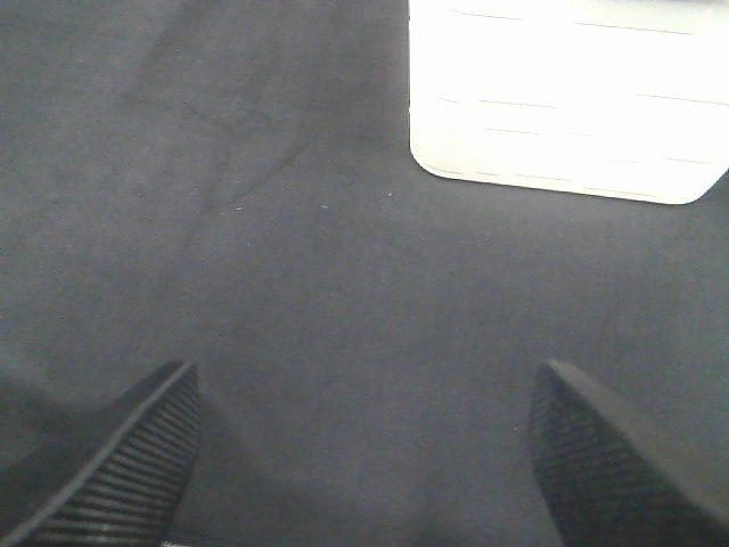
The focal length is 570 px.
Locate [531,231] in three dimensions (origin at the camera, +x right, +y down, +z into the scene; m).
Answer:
(0.116, -0.014, 0.397)

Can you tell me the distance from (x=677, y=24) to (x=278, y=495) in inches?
12.32

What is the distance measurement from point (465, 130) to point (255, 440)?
23.0 centimetres

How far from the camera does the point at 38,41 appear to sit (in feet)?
1.69

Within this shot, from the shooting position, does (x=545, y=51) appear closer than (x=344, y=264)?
Yes

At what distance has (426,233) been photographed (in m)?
0.40

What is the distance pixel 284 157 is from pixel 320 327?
0.483 ft

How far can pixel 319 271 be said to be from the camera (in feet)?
1.25

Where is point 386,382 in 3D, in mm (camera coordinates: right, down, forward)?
(13, 77, 339)

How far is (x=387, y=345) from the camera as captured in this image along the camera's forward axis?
0.35 meters

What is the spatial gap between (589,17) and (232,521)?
1.030 feet

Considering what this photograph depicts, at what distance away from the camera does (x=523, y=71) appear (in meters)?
0.32

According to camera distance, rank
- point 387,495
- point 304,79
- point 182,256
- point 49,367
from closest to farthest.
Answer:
point 387,495
point 49,367
point 182,256
point 304,79

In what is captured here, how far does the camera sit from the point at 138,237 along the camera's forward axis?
1.303 ft

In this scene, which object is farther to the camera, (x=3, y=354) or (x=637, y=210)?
(x=637, y=210)

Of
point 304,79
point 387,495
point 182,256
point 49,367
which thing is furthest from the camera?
point 304,79

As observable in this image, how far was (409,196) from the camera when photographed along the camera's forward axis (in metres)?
0.41

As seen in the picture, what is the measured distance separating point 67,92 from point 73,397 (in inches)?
10.62

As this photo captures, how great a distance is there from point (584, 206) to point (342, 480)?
0.25 metres

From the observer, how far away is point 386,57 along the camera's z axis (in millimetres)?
501

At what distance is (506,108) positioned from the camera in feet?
1.14

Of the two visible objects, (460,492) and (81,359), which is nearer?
(460,492)

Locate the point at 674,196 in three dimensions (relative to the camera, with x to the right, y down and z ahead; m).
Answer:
(0.214, -0.039, 0.396)
